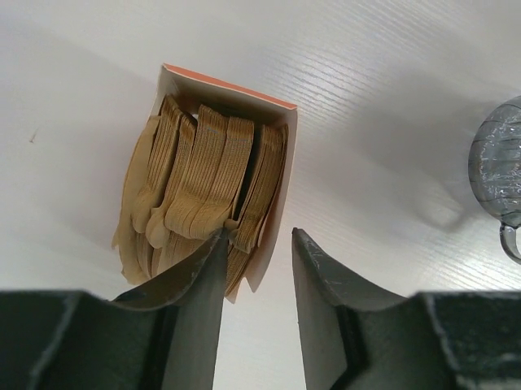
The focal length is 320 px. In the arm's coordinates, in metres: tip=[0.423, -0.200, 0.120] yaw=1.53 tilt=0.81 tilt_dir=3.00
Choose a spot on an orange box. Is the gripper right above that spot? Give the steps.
Orange box: at (192, 88)
Going straight down, the gripper lands at: (259, 235)
Gap right in the picture ≈ -0.029 m
Gap up in the picture ≈ 0.065 m
Picture right, in the arm's axes = (cos(yaw), sin(yaw)) = (cos(1.53), sin(1.53)) = (0.041, 0.999)
Picture up, in the arm's axes = (-sin(yaw), cos(yaw)) = (-0.999, 0.041)
Move = gap right × picture right + gap up × picture up = -0.029 × (0.041, 0.999) + 0.065 × (-0.999, 0.041) = (-0.066, -0.026) m
Target = tip + move = (0.423, -0.200) + (-0.066, -0.026) = (0.357, -0.226) m
Distance to move = √((-0.066)² + (-0.026)²) = 0.071 m
Lined up (within 0.02 m)? 0.071 ≥ 0.02, so no
